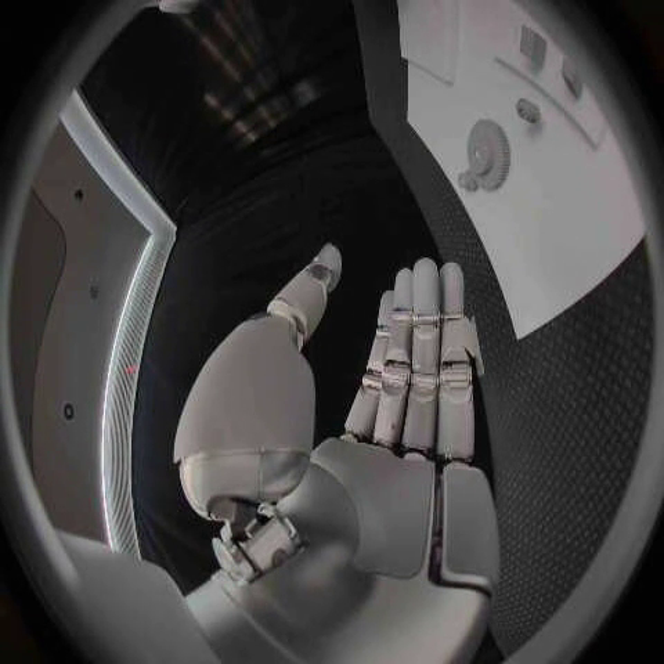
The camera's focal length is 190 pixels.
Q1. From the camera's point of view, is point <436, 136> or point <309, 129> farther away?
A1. Point <309, 129>

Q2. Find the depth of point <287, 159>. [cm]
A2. 116.2 cm

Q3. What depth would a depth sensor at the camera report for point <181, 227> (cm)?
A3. 128.0 cm

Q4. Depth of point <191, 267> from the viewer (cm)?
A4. 114.0 cm

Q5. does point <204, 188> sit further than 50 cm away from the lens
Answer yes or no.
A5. Yes

